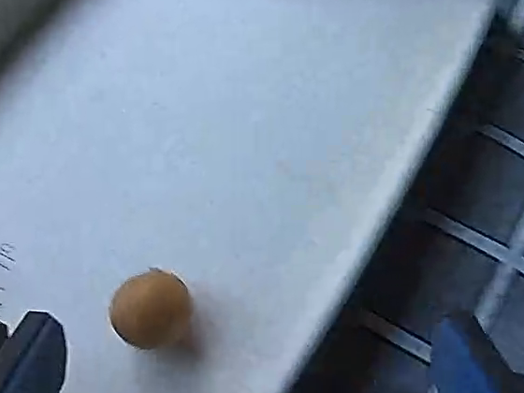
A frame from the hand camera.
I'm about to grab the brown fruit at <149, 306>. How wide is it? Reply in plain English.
The breadth of the brown fruit at <149, 306> is about 2.7 cm.
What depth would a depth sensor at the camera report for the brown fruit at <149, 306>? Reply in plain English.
Judging by eye, the brown fruit at <149, 306> is 17.5 cm from the camera.
